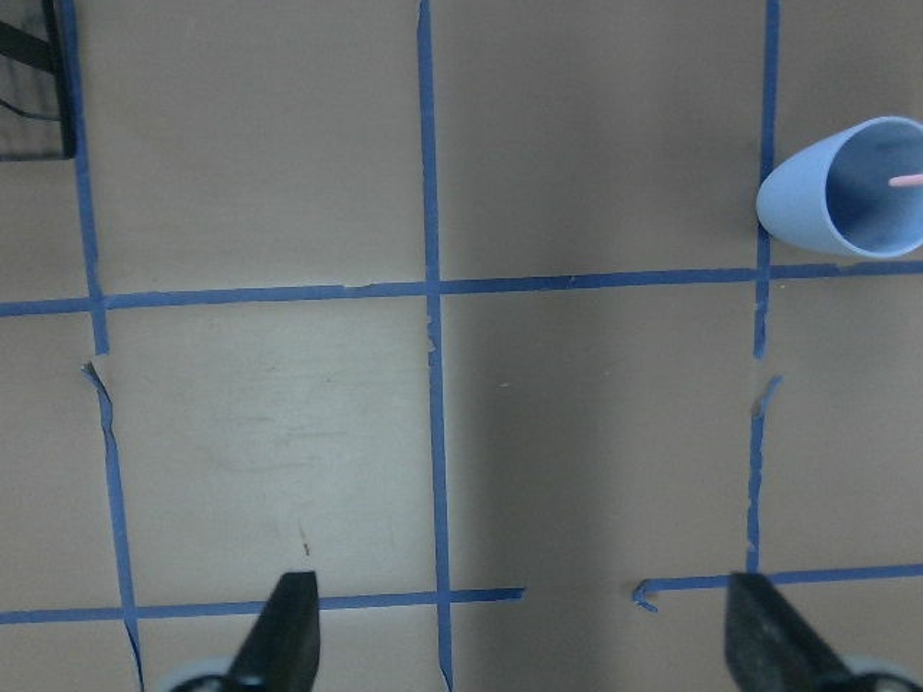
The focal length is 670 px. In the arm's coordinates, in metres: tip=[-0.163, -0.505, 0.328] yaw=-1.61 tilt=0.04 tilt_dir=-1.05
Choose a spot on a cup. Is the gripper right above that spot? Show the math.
Cup: pixel (828, 222)
Spot straight below the gripper: (472, 384)
Offset right in the picture ~ 0.199 m
Offset up in the picture ~ 0.103 m
Picture right, in the arm's axes = (cos(yaw), sin(yaw)) = (cos(-1.61), sin(-1.61)) = (-0.039, -0.999)
Picture up, in the arm's axes = (-sin(yaw), cos(yaw)) = (0.999, -0.039)
Move = offset right * picture right + offset up * picture up = 0.199 * (-0.039, -0.999) + 0.103 * (0.999, -0.039) = (0.095, -0.203) m
New position = tip + move = (-0.163, -0.505) + (0.095, -0.203) = (-0.068, -0.708) m
Distance to move = sqrt(0.095**2 + (-0.203)**2) = 0.224 m
Lined up (within 0.02 m)? 0.224 >= 0.02, so no
